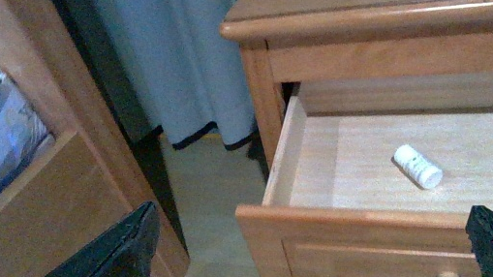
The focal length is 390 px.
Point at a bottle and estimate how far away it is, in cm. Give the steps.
Position in the image: (414, 163)
Endpoints: (398, 148), (437, 183)
Size in the image = sqrt((437 - 398)**2 + (183 - 148)**2) = 52 px
Real size ~ 6.2 cm
Depth = focal length * real size / size in the image = 390 * 6.2 / 52 = 46.5 cm
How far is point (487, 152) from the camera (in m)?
0.472
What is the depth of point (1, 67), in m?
0.439
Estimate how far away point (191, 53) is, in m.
0.880
